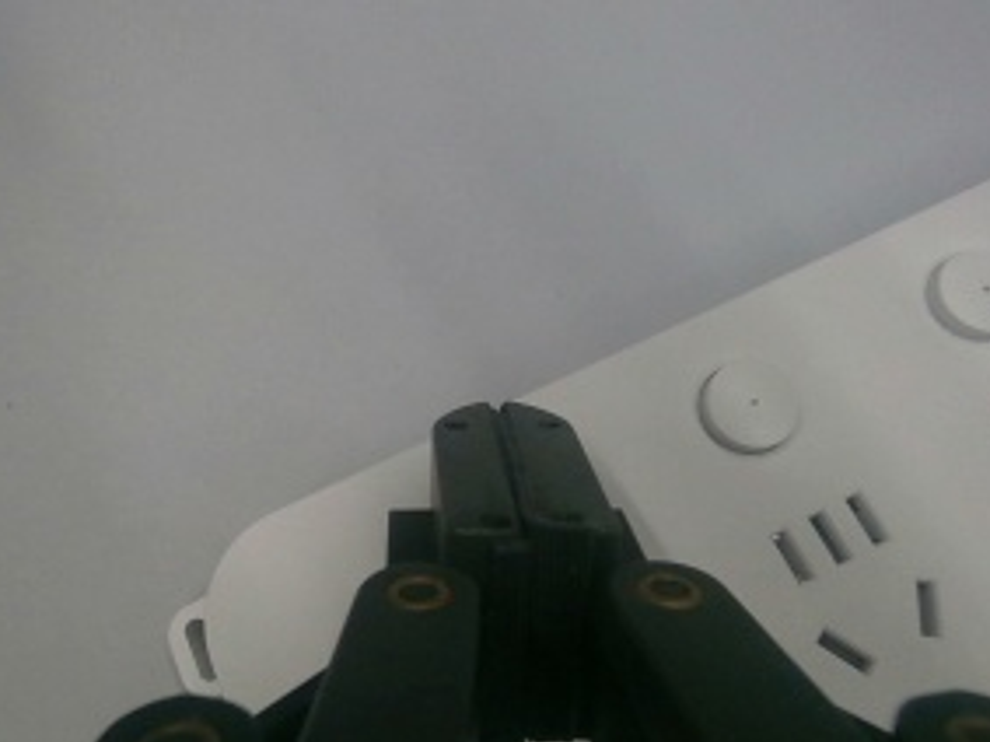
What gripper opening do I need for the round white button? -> Roughly 0.015 metres.
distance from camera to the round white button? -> Roughly 0.119 metres.
